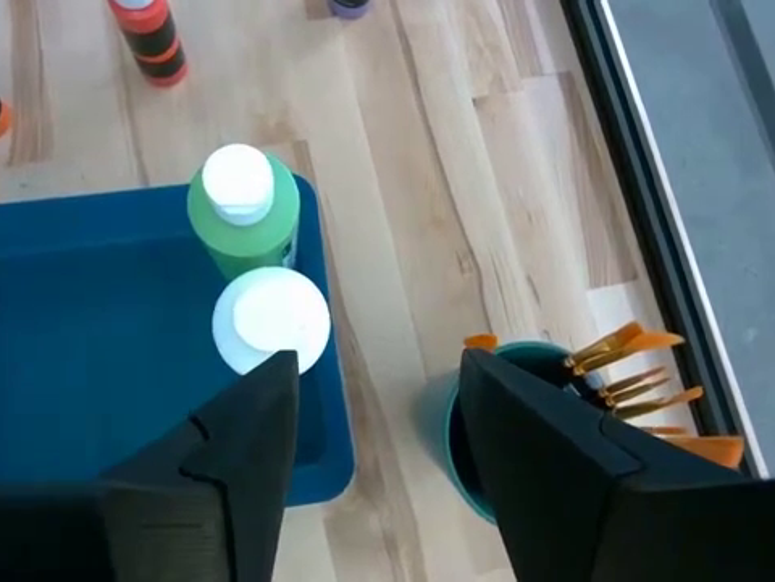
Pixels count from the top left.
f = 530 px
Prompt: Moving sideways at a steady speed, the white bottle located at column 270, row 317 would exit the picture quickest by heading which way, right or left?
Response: left

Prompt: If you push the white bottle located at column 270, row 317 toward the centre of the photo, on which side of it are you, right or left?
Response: left

